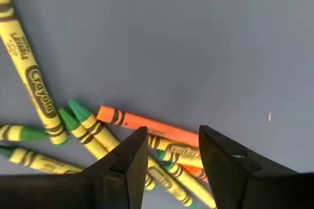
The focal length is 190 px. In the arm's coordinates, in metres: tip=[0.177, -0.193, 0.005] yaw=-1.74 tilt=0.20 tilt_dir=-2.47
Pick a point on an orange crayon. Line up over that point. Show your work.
Orange crayon: at (143, 121)
Going straight down, the gripper lands at: (171, 127)
Gap right in the picture ≈ -0.016 m
Gap up in the picture ≈ 0.006 m
Picture right, in the arm's axes = (cos(yaw), sin(yaw)) = (cos(-1.74), sin(-1.74)) = (-0.168, -0.986)
Picture up, in the arm's axes = (-sin(yaw), cos(yaw)) = (0.986, -0.168)
Move = gap right × picture right + gap up × picture up = -0.016 × (-0.168, -0.986) + 0.006 × (0.986, -0.168) = (0.009, 0.015) m
Goal = tip + move = (0.177, -0.193) + (0.009, 0.015) = (0.186, -0.178) m
Distance to move = √(0.009² + 0.015²) = 0.017 m
Lined up before moving (within 0.02 m)? 0.017 < 0.02, so yes
